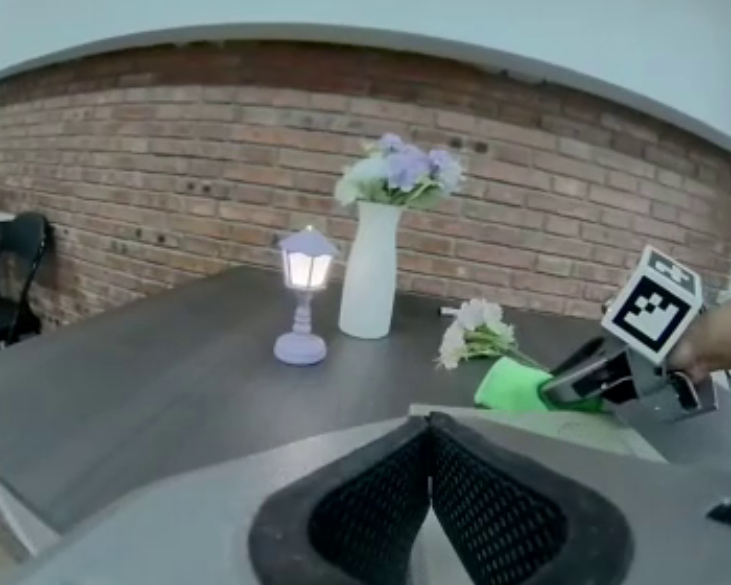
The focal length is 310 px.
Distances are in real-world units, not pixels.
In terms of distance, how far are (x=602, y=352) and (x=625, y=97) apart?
815 mm

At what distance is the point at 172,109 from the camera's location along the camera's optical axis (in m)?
0.883

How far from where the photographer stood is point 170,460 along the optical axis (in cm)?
24.6

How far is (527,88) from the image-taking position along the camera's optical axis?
707 mm

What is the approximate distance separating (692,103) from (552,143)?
454mm

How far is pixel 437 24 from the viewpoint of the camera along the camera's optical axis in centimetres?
59.3

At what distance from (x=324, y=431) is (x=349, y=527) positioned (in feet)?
0.857

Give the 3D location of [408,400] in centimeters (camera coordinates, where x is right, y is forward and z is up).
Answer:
(5.2, 39.2, -13.7)

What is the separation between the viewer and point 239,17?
66.0 cm

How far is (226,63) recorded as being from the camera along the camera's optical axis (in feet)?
2.697

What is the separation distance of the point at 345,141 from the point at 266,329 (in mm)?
569

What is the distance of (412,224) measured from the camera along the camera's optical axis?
33.53 inches

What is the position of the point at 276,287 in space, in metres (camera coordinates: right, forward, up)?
(-0.217, 0.776, 0.011)

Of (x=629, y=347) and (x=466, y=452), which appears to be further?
(x=629, y=347)

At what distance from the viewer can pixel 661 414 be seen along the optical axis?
0.224 metres

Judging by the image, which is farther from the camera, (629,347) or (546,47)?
(546,47)

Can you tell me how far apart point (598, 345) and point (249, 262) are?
0.909 m

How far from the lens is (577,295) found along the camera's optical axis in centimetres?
82.1

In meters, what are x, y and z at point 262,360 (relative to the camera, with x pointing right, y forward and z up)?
(-0.145, 0.440, -0.095)

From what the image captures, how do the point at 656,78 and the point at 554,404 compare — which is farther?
the point at 656,78

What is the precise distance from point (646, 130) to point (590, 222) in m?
0.368

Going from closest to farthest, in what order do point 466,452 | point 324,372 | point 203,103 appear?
point 466,452 < point 324,372 < point 203,103

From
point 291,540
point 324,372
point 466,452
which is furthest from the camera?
point 324,372
